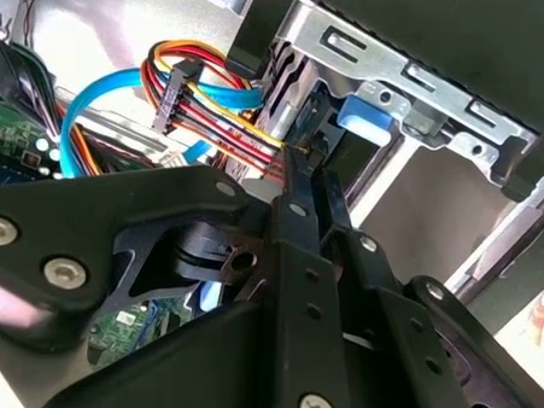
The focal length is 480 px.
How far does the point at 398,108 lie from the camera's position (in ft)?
0.477

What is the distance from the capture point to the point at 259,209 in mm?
119

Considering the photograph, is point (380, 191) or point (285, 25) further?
point (380, 191)

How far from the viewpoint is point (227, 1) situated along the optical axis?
0.395 ft

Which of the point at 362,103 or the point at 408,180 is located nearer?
the point at 362,103

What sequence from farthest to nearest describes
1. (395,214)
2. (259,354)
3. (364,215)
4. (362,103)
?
(395,214)
(364,215)
(362,103)
(259,354)

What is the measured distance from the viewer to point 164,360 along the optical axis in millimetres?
69

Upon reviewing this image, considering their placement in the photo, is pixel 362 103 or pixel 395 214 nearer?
pixel 362 103

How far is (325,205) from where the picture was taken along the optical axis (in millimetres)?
136

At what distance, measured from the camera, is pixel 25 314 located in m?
0.065

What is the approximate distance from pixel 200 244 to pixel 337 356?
1.78 inches

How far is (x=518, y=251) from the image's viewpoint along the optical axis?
6.17 inches

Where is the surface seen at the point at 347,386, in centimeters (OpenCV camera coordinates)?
(1.1, 2.7, 7.0)

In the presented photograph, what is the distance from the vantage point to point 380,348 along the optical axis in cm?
9.1

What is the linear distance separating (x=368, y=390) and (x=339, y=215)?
5.7 centimetres

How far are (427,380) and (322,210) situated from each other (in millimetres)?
64

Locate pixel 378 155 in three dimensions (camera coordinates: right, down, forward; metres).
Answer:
(0.036, -0.016, 0.161)

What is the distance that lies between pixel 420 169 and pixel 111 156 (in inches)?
6.88

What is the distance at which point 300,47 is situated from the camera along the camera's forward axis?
12.6 centimetres

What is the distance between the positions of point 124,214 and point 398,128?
0.098 metres

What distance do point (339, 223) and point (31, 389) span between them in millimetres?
84

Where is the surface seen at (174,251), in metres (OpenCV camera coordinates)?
(-0.022, 0.011, 0.109)

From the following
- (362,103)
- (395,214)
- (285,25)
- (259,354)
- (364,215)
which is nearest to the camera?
(259,354)
